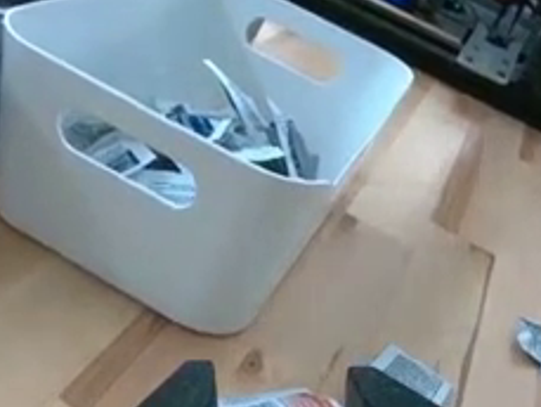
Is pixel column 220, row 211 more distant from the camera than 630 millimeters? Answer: No.
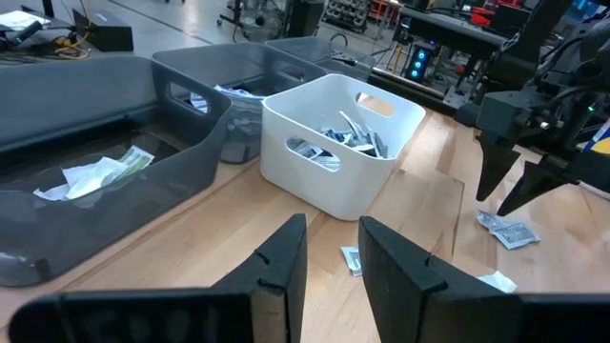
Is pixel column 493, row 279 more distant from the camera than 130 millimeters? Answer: Yes.
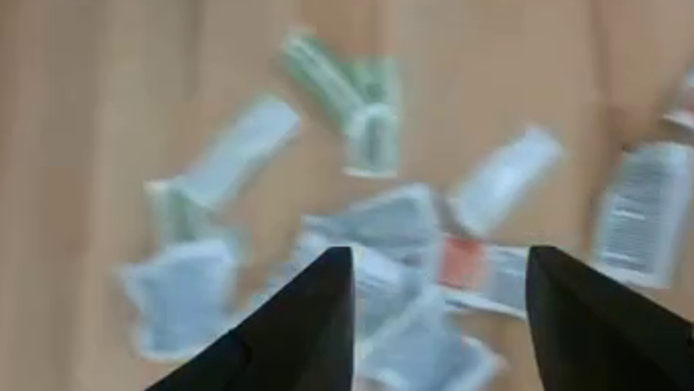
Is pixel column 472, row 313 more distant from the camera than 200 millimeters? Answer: Yes.
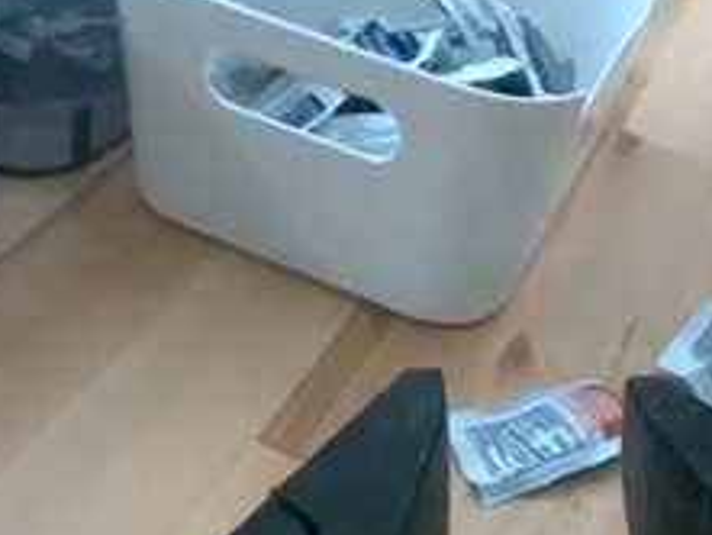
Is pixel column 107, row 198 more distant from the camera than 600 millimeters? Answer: No.
